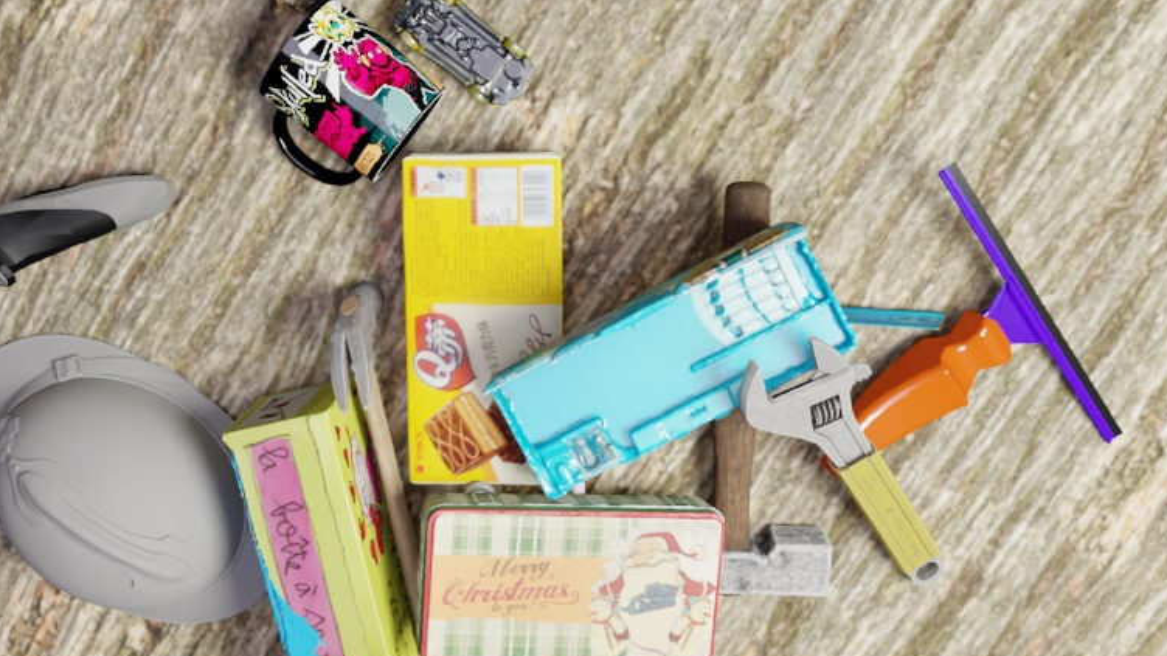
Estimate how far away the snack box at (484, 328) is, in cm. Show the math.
Edges: (482, 154), (482, 481)
True size ≈ 22.9 cm
Size in the image = 481 − 154 = 327 px
Focal length ≈ 1420 px
Depth = focal length × true size ÷ size in the image = 1420 × 22.9 ÷ 327 = 99.4 cm
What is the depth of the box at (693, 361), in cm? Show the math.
Edges: (518, 444), (825, 278)
True size ≈ 22.0 cm
Size in the image = √((825 − 518)² + (444 − 278)²) = 349 px
Depth = focal length × true size ÷ size in the image = 1420 × 22.0 ÷ 349 = 89.5 cm
